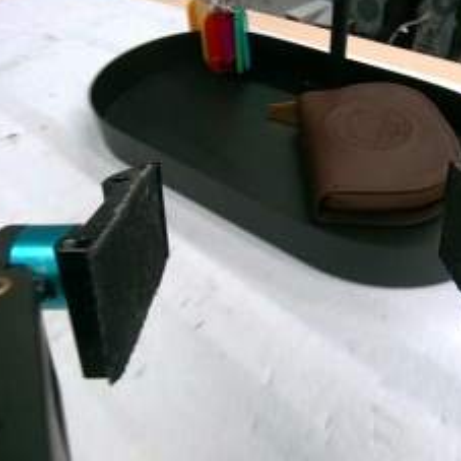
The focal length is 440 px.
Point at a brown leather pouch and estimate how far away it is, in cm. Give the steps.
Position in the image: (380, 141)
Edge pixels: (307, 165), (458, 144)
Span in the image = √((458 − 307)² + (165 − 144)²) = 152 px
True span ≈ 8.3 cm
Distance from the camera = focal length × true span / span in the image = 440 × 8.3 / 152 = 24.0 cm
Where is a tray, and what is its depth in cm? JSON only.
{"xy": [179, 112], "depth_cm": 32.9}
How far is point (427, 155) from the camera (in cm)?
23.4
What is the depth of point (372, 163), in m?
0.233
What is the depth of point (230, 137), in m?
0.304
